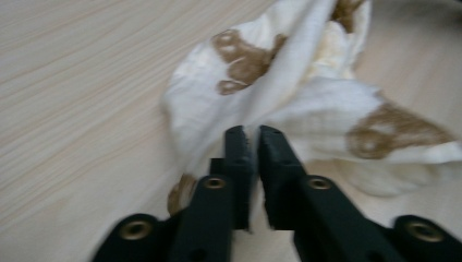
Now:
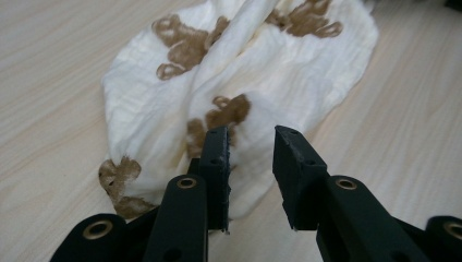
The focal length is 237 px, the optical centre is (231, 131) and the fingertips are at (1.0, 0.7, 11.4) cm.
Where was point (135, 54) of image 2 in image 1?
[194, 69]
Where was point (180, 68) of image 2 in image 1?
[241, 84]
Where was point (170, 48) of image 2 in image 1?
[229, 64]
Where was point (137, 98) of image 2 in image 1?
[200, 114]
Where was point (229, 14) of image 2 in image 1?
[286, 31]
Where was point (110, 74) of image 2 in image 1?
[172, 92]
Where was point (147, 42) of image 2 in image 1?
[205, 56]
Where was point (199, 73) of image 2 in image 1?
[266, 91]
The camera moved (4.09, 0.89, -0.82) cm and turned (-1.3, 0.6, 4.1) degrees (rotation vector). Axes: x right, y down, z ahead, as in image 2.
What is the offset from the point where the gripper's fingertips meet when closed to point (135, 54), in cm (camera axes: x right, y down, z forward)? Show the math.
In image 1: (194, 69)
Lens distortion: small
Corrected for the turn = (194, 69) rotated by (1.3, -0.6, -4.1) degrees = (187, 66)
Parallax in x = 187 - 135 = 52 px
Pixels from centre = 187 - 231 = -44 px
Depth = (focal length * move right - pixels from centre * move ahead) / parallax = (237 * 4.09 - (-44) * (-0.82)) / 52 = (969.33 - 36.08) / 52 = 933.25 / 52 = 17.9 cm
Right of the camera = (x - centre x) * depth / focal length = (135 - 231) * 17.9 / 237 = -7.3 cm
Down from the camera = (y - centre y) * depth / focal length = (54 - 131) * 17.9 / 237 = -5.8 cm
Offset = (right, down, depth) - fingertips = (-7.3, -5.8, 17.9) - (1.0, 0.7, 11.4) = (-8.3, -6.5, 6.5) cm
Between the fingers? no
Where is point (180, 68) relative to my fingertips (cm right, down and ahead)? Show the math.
In image 1: (241, 84)
Lens distortion: small
Corrected for the turn = (241, 84) rotated by (1.3, -0.6, -4.1) degrees = (235, 78)
Parallax in x = 235 - 180 = 55 px
Pixels from centre = 235 - 231 = 4 px
Depth = (focal length * move right - pixels from centre * move ahead) / parallax = (237 * 4.09 - 4 * (-0.82)) / 55 = (969.33 - (-3.28)) / 55 = 972.61 / 55 = 17.7 cm
Right of the camera = (x - centre x) * depth / focal length = (180 - 231) * 17.7 / 237 = -3.8 cm
Down from the camera = (y - centre y) * depth / focal length = (68 - 131) * 17.7 / 237 = -4.7 cm
Offset = (right, down, depth) - fingertips = (-3.8, -4.7, 17.7) - (1.0, 0.7, 11.4) = (-4.8, -5.4, 6.3) cm
Between the fingers? no
